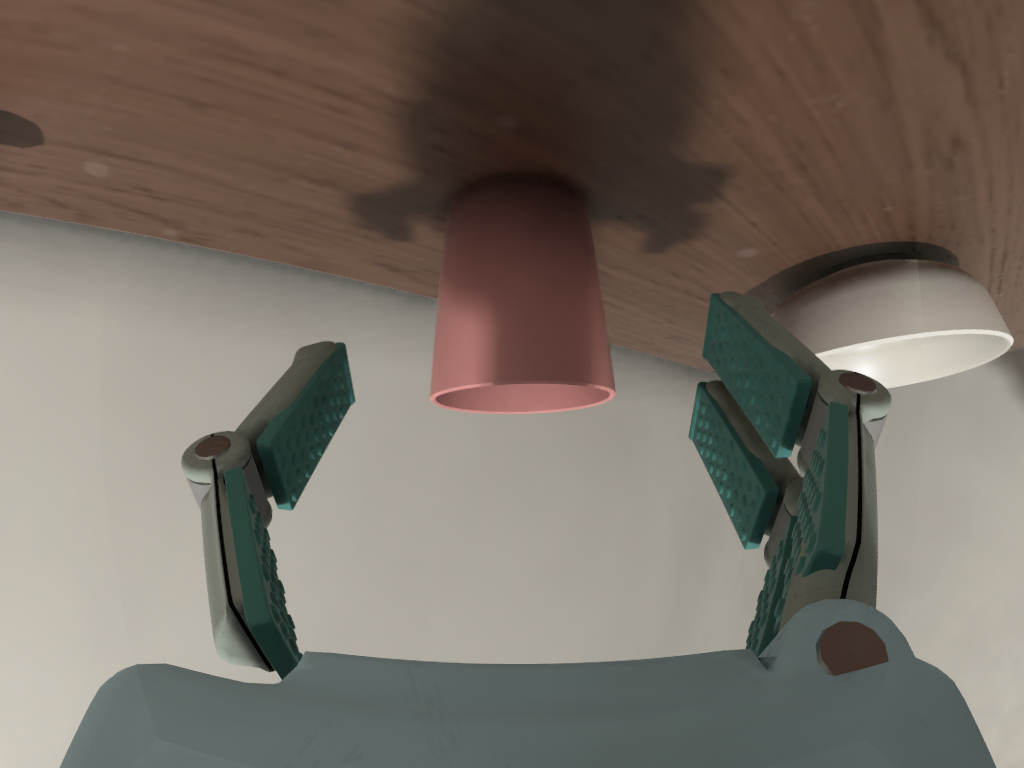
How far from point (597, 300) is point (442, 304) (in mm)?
53

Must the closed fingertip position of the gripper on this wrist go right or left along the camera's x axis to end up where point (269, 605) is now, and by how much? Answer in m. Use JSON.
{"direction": "left", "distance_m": 0.036}

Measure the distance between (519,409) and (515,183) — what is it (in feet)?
0.300

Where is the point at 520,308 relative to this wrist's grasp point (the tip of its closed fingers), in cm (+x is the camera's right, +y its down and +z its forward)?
(-0.1, -2.4, 3.0)

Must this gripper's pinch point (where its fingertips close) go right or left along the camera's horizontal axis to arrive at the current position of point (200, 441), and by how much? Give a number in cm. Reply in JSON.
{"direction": "left", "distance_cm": 6.6}

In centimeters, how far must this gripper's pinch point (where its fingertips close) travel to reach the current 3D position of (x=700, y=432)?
5.1

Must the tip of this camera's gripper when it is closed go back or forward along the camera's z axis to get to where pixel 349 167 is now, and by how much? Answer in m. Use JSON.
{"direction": "forward", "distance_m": 0.033}

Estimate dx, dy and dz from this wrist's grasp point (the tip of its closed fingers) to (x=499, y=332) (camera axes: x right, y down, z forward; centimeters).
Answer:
(-0.7, -1.6, 2.9)

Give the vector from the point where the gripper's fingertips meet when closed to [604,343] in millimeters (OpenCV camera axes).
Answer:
(28, -14, 43)

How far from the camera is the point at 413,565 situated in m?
0.272

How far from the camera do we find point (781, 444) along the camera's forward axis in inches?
3.63

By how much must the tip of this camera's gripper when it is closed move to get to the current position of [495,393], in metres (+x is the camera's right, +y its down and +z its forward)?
(-0.010, 0.003, 0.085)

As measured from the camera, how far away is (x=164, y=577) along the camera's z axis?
185 mm

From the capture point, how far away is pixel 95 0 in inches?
2.84

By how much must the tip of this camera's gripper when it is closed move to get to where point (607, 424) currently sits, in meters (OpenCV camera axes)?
(0.071, 0.031, 0.272)

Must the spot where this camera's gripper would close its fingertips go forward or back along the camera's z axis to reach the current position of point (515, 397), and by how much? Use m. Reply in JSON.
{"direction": "forward", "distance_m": 0.087}

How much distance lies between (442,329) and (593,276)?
0.055 m

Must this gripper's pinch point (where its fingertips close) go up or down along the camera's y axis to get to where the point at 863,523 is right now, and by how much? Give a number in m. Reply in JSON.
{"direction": "down", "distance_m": 0.016}

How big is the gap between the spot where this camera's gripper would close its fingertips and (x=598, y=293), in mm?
64

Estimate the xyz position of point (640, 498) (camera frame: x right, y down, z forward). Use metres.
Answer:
(0.106, 0.094, 0.417)
